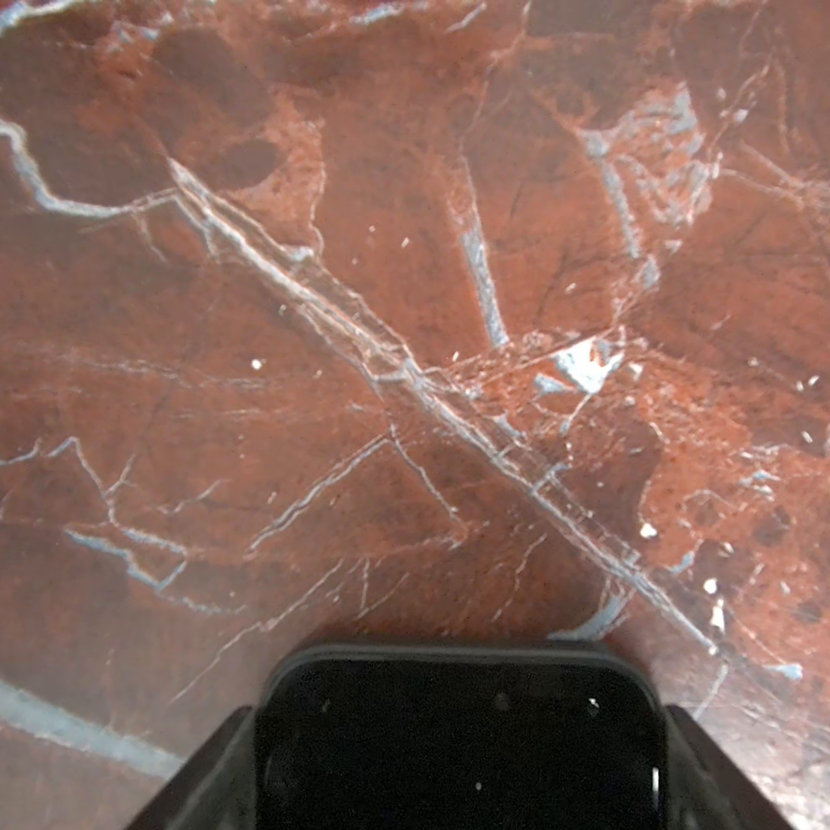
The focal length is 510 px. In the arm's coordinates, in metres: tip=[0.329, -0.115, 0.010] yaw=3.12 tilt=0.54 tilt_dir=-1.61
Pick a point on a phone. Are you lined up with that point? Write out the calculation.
Phone: at (462, 776)
Spot straight below the gripper: (462, 734)
Error right in the picture ~ 0.000 m
Error up in the picture ~ -0.002 m
Picture right, in the arm's axes = (cos(yaw), sin(yaw)) = (cos(3.12), sin(3.12)) = (-1.000, 0.022)
Picture up, in the arm's axes = (-sin(yaw), cos(yaw)) = (-0.022, -1.000)
Move = error right * picture right + error up * picture up = 0.000 * (-1.000, 0.022) + (-0.002) * (-0.022, -1.000) = (0.000, 0.002) m
New position = tip + move = (0.329, -0.115) + (0.000, 0.002) = (0.329, -0.113) m
Length of the move = sqrt(0.000**2 + 0.002**2) = 0.002 m
Lined up (within 0.02 m)? 0.002 < 0.02, so yes
